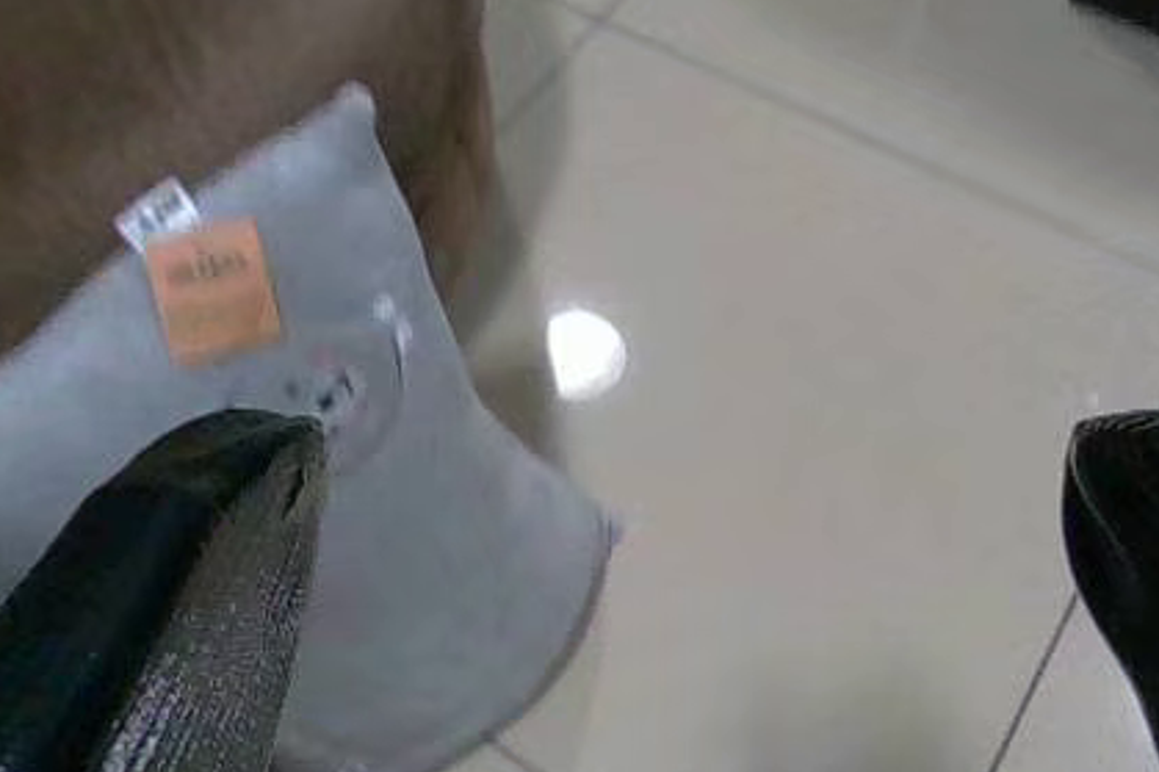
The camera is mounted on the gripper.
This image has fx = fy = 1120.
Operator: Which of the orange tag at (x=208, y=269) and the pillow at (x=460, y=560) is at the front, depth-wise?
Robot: Going with the orange tag.
